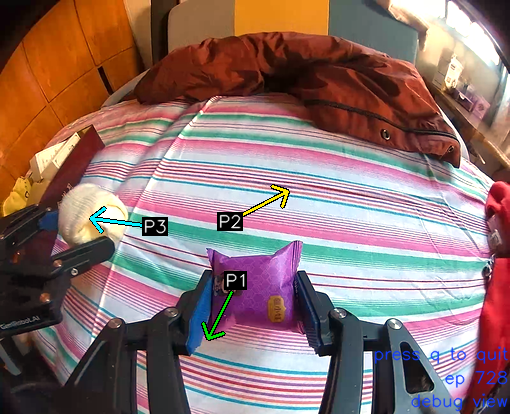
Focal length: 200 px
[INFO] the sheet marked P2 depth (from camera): 7 inches
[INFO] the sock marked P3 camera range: 4 inches
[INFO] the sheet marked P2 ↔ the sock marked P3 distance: 6 inches
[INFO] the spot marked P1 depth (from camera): 5 inches
